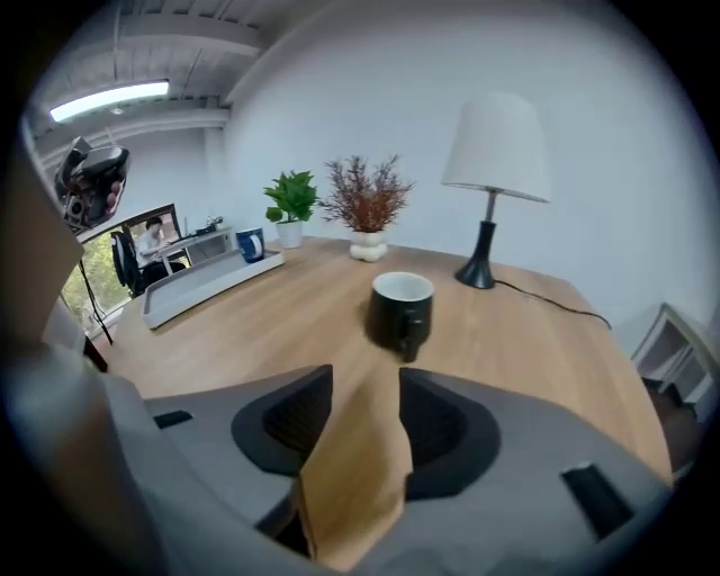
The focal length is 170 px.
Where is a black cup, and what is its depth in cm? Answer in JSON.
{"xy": [402, 309], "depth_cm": 17.0}
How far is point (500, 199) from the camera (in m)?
0.578
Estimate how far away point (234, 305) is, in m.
0.285
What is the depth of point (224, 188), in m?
2.036
